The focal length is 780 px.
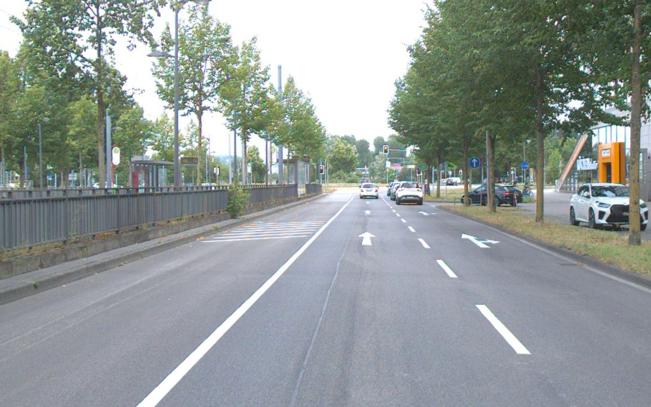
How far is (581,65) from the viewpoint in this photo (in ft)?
80.6

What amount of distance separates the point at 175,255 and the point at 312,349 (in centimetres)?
1009

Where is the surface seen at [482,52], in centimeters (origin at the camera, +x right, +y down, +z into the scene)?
(491, -449, 2414)

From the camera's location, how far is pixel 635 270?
1318 centimetres

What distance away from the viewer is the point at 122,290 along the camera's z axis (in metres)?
11.4

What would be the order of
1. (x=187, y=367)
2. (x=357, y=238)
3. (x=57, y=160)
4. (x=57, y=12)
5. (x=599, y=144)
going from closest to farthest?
1. (x=187, y=367)
2. (x=57, y=12)
3. (x=357, y=238)
4. (x=599, y=144)
5. (x=57, y=160)

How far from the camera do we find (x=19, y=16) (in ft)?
54.3

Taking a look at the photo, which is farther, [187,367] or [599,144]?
[599,144]

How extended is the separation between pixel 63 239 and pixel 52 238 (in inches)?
14.6

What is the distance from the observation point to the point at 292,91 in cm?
5758

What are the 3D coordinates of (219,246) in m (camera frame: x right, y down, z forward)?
(-2.53, 0.98, 19.05)

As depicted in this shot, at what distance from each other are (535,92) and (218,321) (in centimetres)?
2130

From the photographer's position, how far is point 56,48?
636 inches

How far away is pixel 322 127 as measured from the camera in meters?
67.9

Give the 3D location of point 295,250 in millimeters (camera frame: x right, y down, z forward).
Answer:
(-673, 1018, 17883)

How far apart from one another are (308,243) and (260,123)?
1796 cm

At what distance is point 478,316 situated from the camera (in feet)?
29.7

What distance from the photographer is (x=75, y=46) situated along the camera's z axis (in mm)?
16030

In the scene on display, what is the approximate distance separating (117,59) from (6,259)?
7.27 m

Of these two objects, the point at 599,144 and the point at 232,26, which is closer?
the point at 232,26

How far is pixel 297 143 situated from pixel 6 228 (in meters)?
47.8

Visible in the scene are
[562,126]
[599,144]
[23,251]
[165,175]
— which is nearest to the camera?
[23,251]

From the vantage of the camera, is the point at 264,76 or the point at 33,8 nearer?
the point at 33,8
